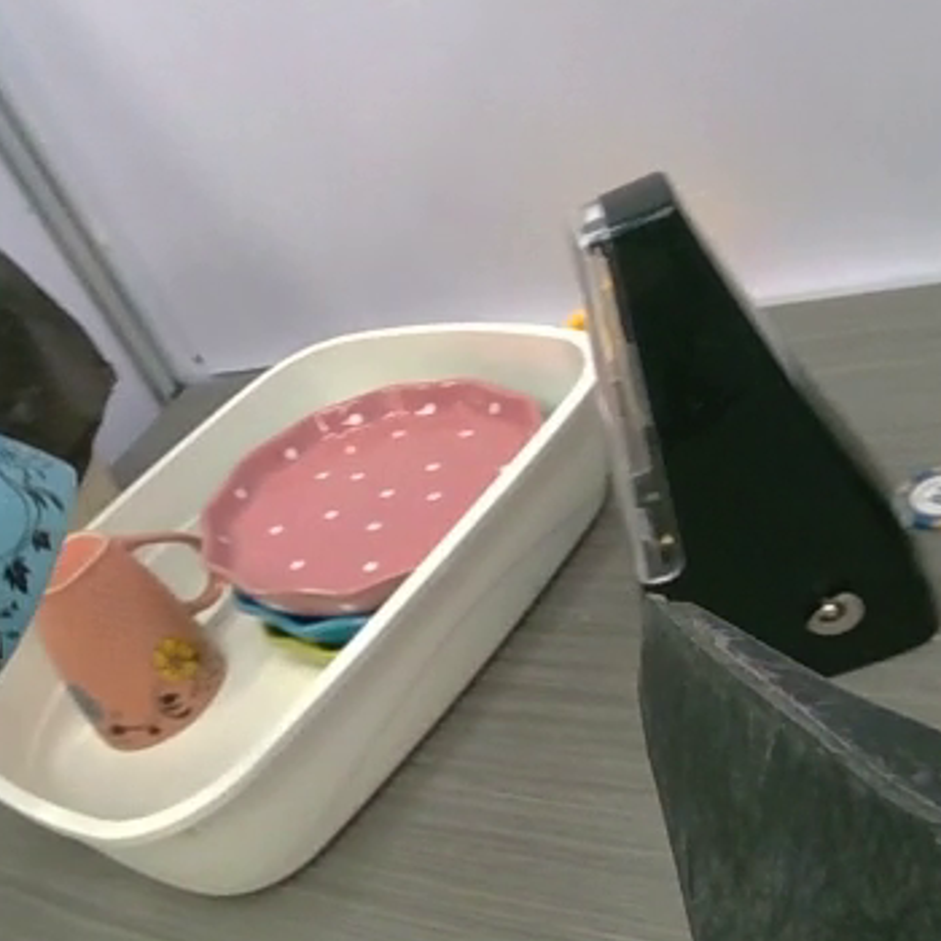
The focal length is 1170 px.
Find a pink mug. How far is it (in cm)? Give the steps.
Location: (127, 635)
Endpoints: (41, 641), (213, 641)
Size in the image = 213 - 41 = 172 px
True size ≈ 9.2 cm
Depth = focal length · true size / size in the image = 1170 · 9.2 / 172 = 62.6 cm
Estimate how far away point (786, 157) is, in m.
0.666
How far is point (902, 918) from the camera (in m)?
0.081
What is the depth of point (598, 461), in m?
0.577
